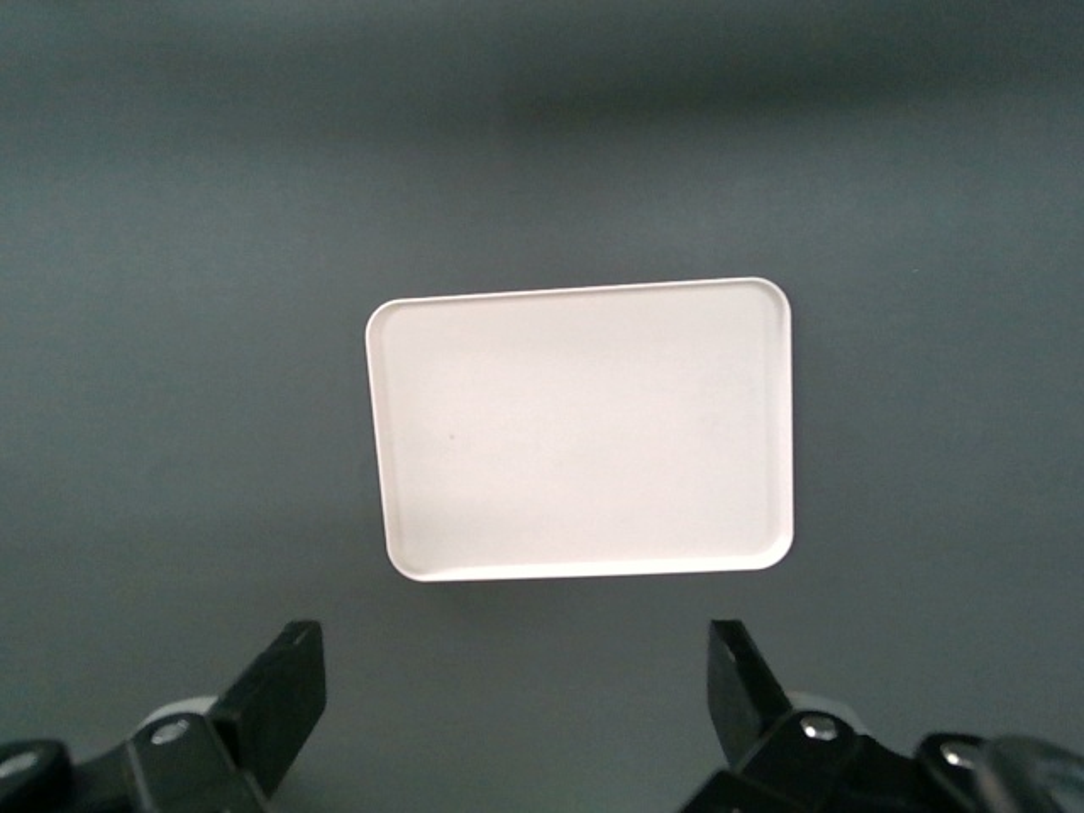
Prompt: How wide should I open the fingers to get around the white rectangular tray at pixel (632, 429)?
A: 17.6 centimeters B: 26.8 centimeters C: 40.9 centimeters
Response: B

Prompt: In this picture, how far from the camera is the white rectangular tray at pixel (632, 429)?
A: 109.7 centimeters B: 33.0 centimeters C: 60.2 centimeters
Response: C

